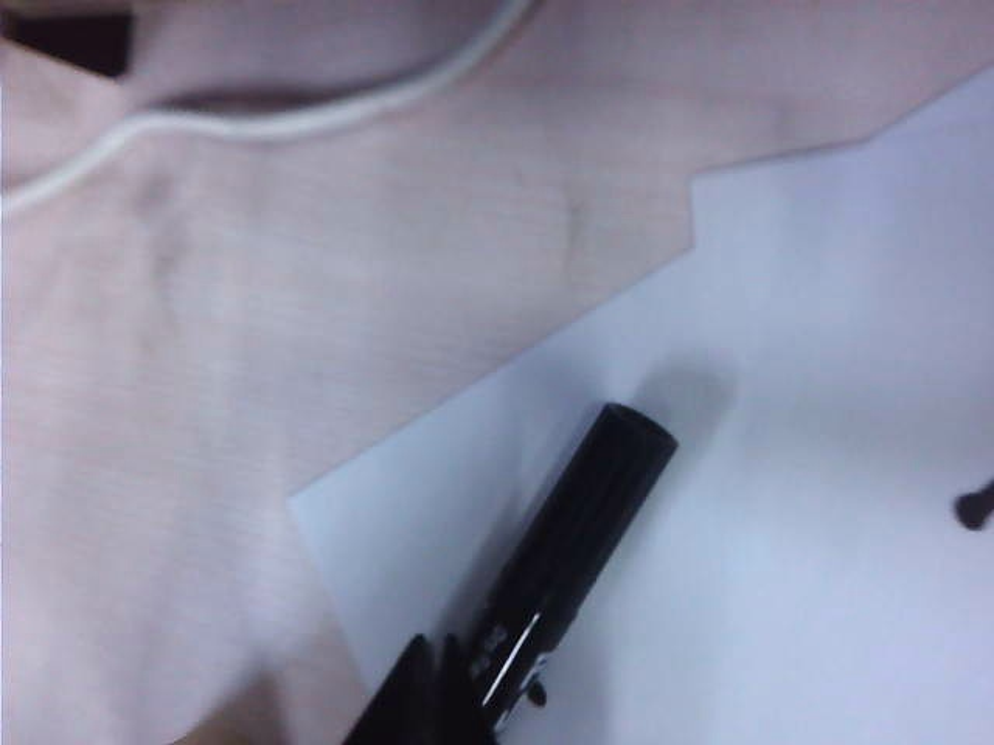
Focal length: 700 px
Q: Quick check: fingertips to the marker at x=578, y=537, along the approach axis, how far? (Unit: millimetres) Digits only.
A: 30
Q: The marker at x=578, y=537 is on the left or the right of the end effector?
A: right
